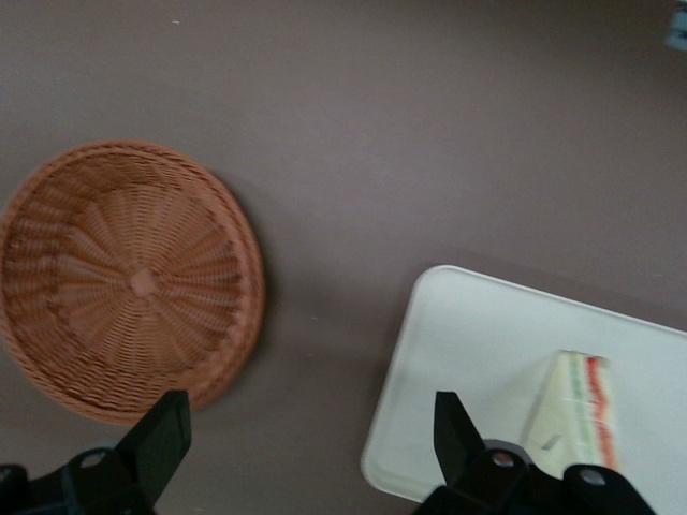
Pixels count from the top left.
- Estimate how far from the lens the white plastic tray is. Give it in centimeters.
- 45.1 cm
